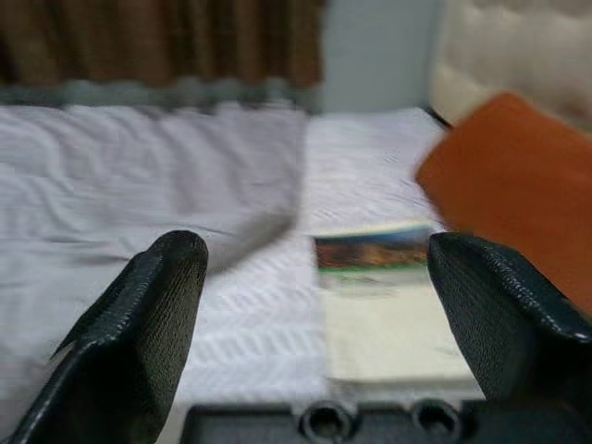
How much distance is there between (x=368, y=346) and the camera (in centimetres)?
45.3

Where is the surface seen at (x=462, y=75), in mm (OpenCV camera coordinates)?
(408, -355, 920)

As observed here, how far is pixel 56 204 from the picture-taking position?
0.730 m

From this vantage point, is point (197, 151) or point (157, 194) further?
point (197, 151)

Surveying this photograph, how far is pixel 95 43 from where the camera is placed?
1057 millimetres

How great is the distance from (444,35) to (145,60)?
0.801m

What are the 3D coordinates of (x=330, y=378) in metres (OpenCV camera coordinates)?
(0.039, 0.181, 0.426)

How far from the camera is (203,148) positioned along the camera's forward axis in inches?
36.17

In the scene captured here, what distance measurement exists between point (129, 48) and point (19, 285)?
0.779 metres

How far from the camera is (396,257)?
23.00 inches

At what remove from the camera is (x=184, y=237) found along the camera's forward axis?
9.6 cm

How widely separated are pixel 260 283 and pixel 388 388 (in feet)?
0.725

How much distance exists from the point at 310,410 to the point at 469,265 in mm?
48

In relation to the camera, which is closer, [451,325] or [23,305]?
[451,325]

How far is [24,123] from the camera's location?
3.463ft

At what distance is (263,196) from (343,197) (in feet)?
0.527

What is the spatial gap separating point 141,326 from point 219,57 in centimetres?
112.3

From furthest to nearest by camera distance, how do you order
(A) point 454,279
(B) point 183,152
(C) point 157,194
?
(B) point 183,152
(C) point 157,194
(A) point 454,279

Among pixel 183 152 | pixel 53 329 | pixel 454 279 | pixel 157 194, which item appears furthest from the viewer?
pixel 183 152

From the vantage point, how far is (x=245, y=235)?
0.577 metres

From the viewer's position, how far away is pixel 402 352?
445 mm

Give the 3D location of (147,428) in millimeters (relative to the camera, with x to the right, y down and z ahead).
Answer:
(-27, 37, 67)

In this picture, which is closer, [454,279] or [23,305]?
[454,279]
